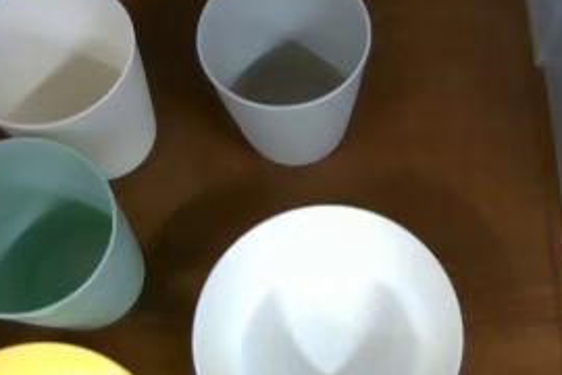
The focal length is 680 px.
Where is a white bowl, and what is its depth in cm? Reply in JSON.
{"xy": [325, 315], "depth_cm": 34.8}
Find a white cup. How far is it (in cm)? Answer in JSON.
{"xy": [48, 65], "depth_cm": 34.1}
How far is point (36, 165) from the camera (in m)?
0.296
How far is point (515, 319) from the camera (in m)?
0.353
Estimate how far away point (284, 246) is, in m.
0.329
